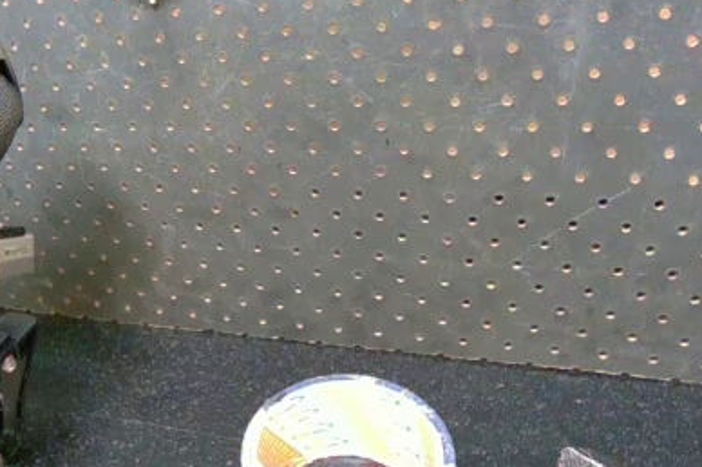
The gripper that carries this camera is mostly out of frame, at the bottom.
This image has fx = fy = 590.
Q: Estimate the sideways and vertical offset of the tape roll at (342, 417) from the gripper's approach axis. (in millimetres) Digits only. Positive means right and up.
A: (27, -125)
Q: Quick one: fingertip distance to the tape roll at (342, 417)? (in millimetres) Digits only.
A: 199
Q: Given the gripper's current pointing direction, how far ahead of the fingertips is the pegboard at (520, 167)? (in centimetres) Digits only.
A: 23.4
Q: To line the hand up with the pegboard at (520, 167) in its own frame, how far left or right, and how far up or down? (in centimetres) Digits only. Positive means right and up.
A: (12.2, -2.3)
